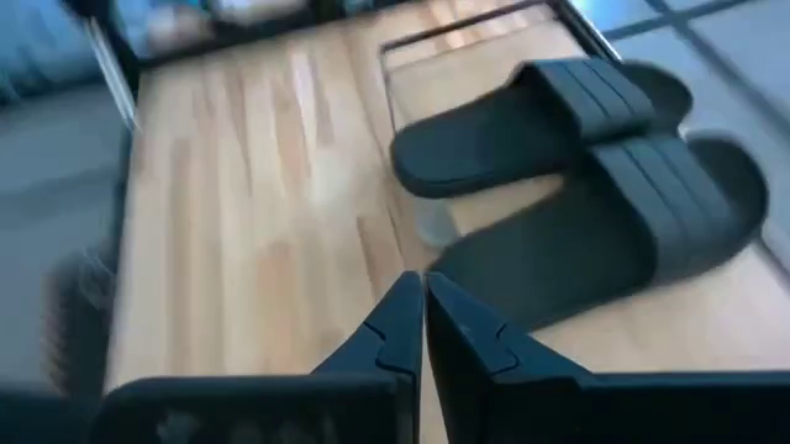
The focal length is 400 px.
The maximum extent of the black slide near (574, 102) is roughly 266 millimeters.
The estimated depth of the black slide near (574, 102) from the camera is 328 millimeters.
